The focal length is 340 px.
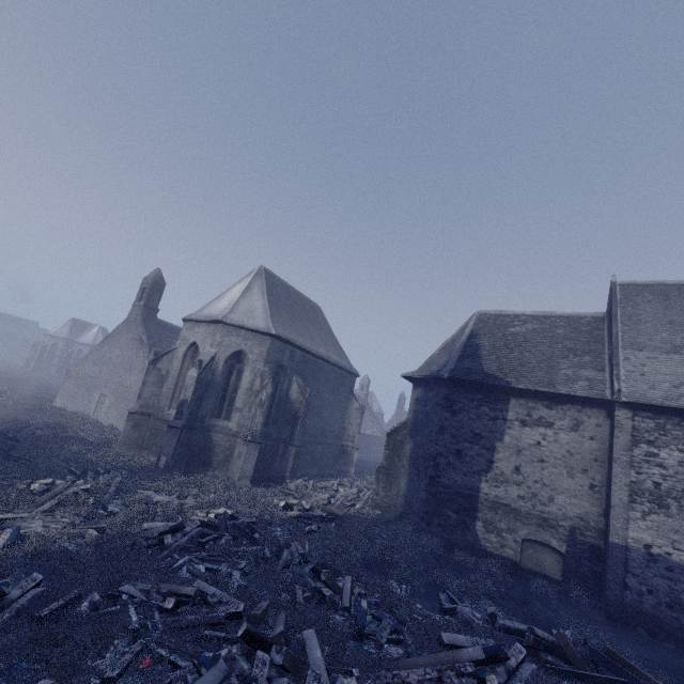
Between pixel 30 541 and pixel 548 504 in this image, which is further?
pixel 548 504

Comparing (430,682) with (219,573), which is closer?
(430,682)

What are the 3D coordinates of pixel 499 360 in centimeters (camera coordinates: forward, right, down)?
(1562, 720, 85)

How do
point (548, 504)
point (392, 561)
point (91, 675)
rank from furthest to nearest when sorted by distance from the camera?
point (548, 504), point (392, 561), point (91, 675)

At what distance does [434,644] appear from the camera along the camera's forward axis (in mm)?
6477

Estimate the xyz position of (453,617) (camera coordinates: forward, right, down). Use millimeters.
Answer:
(8312, 2715, 6689)

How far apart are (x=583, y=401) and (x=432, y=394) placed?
6102 mm

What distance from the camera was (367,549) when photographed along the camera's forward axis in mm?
11242

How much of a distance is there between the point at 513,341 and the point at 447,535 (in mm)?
9276

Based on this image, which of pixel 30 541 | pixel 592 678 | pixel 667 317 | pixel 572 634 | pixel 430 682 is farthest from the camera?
pixel 667 317

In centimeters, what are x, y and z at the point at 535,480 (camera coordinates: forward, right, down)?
(1322, 750, 535)

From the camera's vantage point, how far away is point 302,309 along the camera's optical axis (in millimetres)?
23688

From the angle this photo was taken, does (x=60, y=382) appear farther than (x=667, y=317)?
Yes

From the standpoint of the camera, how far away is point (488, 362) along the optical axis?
617 inches

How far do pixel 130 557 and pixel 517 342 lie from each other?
16.5 meters

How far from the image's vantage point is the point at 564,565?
12438 millimetres

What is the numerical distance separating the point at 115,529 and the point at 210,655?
504 cm

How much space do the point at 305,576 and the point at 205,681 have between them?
4.28 meters

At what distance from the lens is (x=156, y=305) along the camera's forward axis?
29000mm

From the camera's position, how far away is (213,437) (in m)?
16.5

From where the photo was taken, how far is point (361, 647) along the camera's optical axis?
6.29m

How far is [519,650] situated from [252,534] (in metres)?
7.17

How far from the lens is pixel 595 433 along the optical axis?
12758 millimetres
